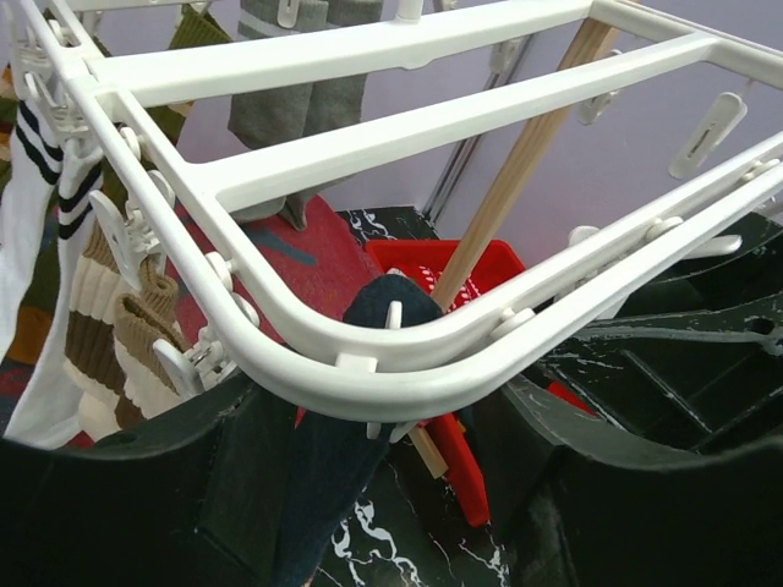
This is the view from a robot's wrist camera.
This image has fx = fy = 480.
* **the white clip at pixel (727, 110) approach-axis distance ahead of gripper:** 160 mm.
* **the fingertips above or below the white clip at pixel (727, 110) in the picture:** Below.
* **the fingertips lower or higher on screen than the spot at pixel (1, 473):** Higher.
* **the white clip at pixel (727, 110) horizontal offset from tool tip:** Right 180 mm.
